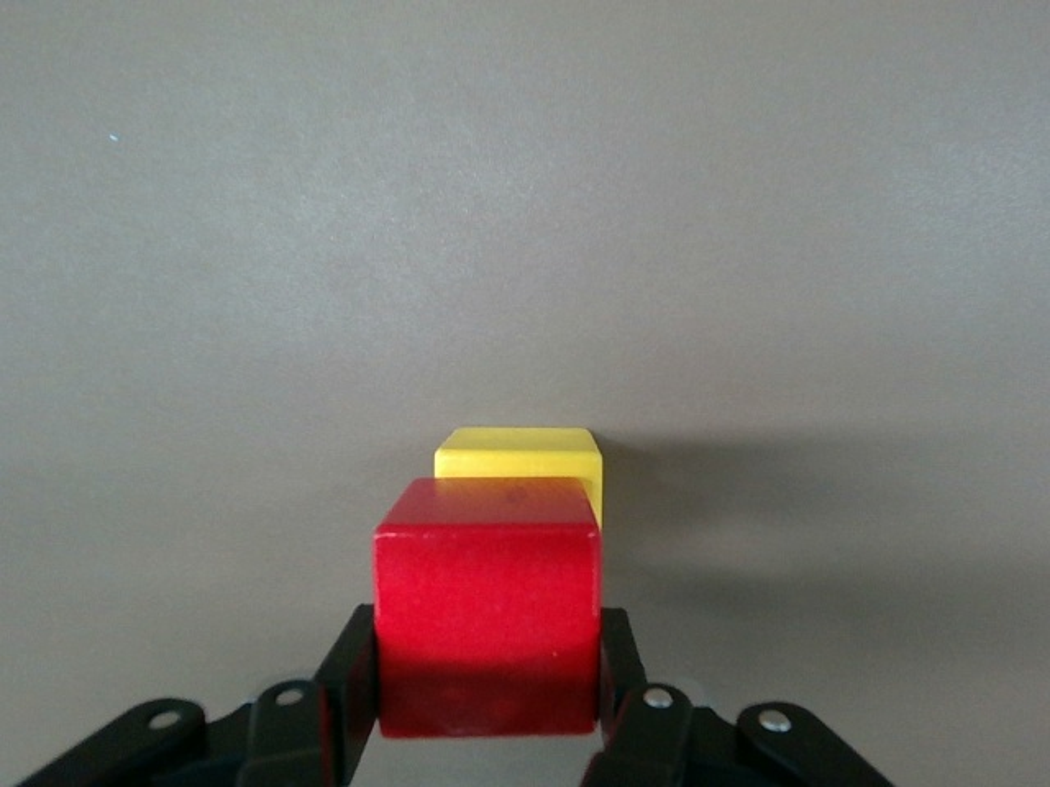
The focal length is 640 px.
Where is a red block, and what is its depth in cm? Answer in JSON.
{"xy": [486, 561], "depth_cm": 13.9}
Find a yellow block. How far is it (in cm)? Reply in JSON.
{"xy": [476, 451], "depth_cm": 19.0}
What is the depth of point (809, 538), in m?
0.233
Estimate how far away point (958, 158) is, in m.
0.214
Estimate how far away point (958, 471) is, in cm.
22.8
